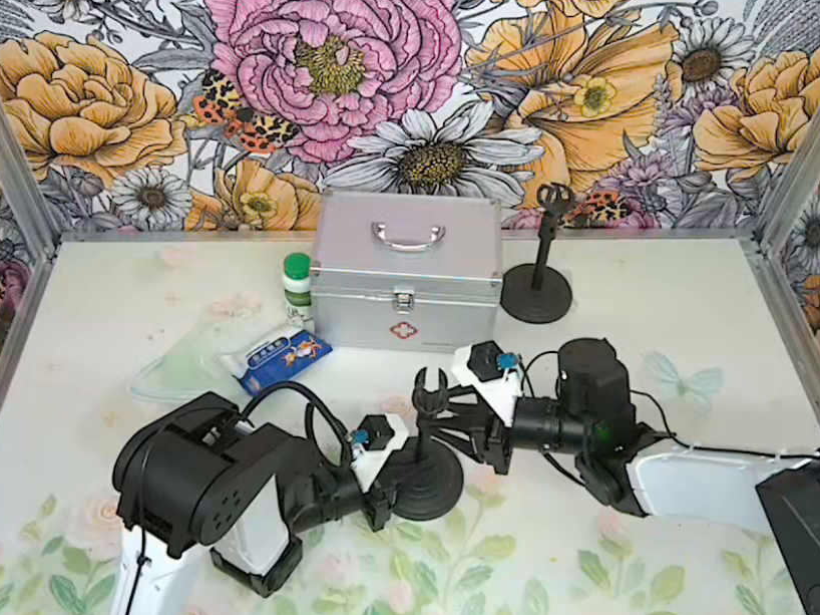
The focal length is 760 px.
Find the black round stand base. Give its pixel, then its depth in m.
(517, 292), 1.157 m
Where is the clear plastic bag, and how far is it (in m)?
(202, 364), 1.076 m
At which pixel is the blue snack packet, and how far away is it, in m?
(275, 364), 1.051 m
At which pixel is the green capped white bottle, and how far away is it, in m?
(295, 276), 1.056 m
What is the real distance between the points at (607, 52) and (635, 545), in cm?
63.4
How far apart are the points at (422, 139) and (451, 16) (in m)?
0.20
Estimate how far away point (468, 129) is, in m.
1.12
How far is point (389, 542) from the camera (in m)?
0.91
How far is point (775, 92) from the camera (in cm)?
107.7
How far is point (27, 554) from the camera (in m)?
0.90
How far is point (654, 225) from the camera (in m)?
1.28
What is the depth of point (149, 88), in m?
1.06
